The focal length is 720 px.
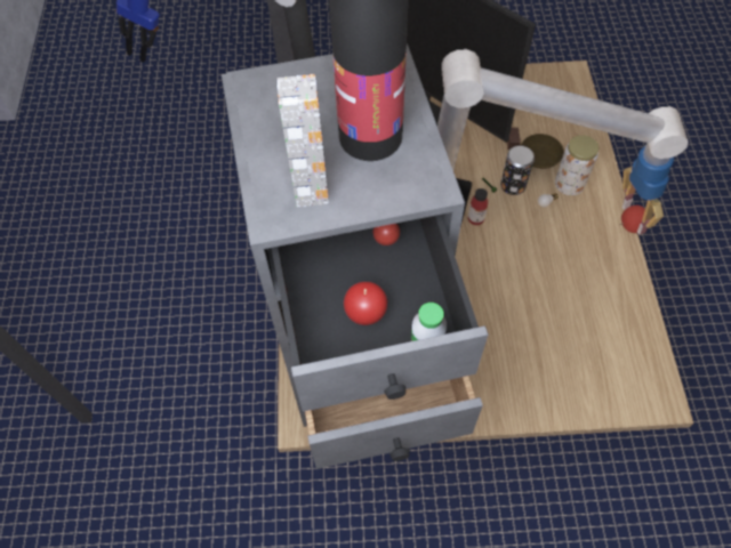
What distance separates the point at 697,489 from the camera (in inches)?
88.01

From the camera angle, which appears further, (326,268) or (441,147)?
(326,268)

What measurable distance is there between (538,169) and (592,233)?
227mm

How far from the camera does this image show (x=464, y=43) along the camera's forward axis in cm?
159.9

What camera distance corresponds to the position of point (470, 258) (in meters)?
1.733

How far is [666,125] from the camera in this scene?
4.443 feet

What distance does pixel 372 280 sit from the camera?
1.033m

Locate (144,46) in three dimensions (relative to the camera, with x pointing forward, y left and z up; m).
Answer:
(1.725, 0.533, 0.549)

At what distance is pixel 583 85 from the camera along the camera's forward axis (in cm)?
201.2

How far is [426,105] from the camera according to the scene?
1.013m

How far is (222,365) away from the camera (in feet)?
8.108

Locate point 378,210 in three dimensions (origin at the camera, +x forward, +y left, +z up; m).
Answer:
(0.924, -0.017, 0.082)

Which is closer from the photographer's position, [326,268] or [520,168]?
[326,268]

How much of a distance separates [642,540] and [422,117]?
5.655 feet

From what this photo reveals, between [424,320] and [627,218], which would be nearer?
[424,320]

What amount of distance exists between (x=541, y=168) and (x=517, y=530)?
3.639 feet

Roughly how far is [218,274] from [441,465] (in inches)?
41.78
